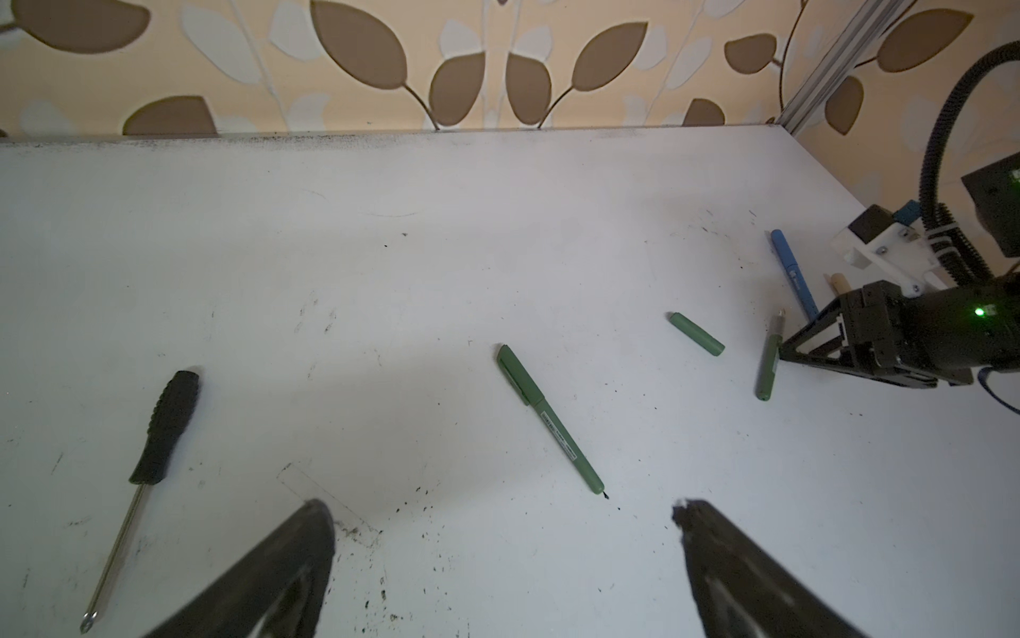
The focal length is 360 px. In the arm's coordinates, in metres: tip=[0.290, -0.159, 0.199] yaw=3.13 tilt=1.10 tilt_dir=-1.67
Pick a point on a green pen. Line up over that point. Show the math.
Green pen: pixel (508, 360)
Going straight down, the gripper lands at: (459, 567)
Offset right in the image: about 0.031 m
Offset up in the image: about 0.145 m
Image right, in the arm's axes = (cos(yaw), sin(yaw)) = (cos(3.13), sin(3.13)) = (-1.000, 0.012)
Image up, in the arm's axes = (-sin(yaw), cos(yaw)) = (-0.012, -1.000)
Move = offset right * image right + offset up * image up = 0.031 * (-1.000, 0.012) + 0.145 * (-0.012, -1.000) = (-0.033, -0.145) m
Target = tip + move = (0.290, -0.159) + (-0.033, -0.145) = (0.257, -0.304) m
Distance to move = sqrt((-0.033)^2 + (-0.145)^2) = 0.149 m
Lined up already (within 0.02 m)? 0.149 >= 0.02, so no
